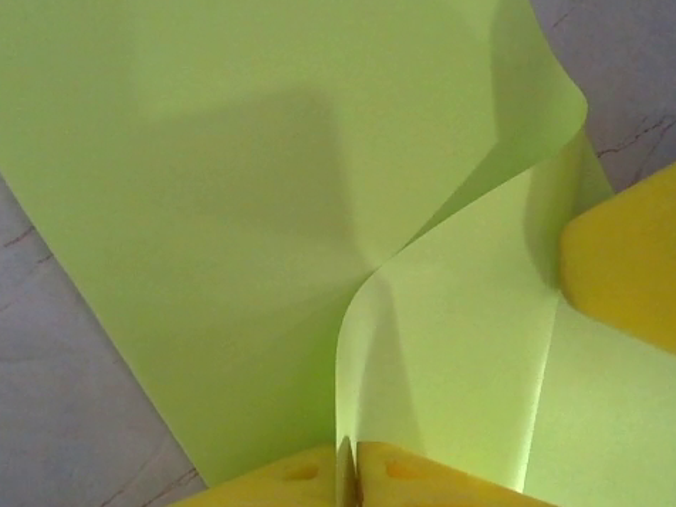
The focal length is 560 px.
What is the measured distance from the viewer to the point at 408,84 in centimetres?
9.8

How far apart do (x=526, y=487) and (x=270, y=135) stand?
8.4 cm

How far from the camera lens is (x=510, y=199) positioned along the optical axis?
104 mm

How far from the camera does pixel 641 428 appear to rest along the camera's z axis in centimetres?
11.8

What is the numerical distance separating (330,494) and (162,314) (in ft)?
0.12

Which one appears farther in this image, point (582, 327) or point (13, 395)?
point (582, 327)

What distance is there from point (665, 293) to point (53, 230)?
87mm

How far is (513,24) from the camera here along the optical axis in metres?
0.11

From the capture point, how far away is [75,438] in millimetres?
79

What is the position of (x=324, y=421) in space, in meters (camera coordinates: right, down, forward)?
(-0.002, 0.028, 0.092)

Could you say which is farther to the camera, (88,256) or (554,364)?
(554,364)

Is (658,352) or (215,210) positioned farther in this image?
(658,352)

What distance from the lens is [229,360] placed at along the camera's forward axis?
87 millimetres

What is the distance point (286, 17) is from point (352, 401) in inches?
2.51

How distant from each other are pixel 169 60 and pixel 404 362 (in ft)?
0.20

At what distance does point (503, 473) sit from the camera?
0.11 m

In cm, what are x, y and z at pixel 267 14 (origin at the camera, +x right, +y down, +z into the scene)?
(-1.1, -3.8, 8.9)

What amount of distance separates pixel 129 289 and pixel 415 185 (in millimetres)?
50

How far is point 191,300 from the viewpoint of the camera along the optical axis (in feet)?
0.28

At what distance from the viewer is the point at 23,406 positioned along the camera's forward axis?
0.250 ft

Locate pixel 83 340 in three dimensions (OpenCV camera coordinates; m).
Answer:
(-0.036, 0.012, 0.079)
